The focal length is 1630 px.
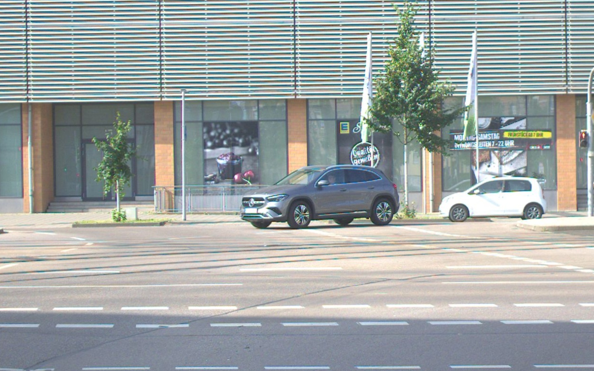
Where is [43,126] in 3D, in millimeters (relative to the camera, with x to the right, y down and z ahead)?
(-10233, -2368, 66302)

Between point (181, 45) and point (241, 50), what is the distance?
239 centimetres

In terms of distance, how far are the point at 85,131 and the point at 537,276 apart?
48.7 m

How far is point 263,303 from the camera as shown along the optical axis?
17575 millimetres

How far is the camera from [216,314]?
53.9 ft

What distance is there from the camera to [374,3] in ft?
212

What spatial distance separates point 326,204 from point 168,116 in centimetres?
2788

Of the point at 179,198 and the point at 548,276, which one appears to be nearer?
the point at 548,276

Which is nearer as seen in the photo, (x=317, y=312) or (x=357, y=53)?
(x=317, y=312)

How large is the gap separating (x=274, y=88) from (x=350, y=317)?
162ft

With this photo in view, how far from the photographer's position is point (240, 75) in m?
65.1

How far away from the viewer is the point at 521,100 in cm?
6487

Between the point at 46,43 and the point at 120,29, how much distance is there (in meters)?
3.02

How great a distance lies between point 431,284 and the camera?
19.9m

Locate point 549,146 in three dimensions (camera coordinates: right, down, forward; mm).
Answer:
(10078, -1525, 64828)

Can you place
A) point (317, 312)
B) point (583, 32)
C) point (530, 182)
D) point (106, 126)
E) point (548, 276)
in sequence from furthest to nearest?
1. point (106, 126)
2. point (583, 32)
3. point (530, 182)
4. point (548, 276)
5. point (317, 312)

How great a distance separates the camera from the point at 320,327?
14974mm

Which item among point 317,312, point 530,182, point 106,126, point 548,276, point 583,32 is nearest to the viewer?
point 317,312

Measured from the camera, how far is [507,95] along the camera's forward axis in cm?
6492

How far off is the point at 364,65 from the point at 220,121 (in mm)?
6234

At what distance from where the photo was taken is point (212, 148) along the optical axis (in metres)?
66.0

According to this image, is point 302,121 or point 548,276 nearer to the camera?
point 548,276

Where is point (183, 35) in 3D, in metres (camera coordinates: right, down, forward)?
(-4.51, -5.93, 65.24)
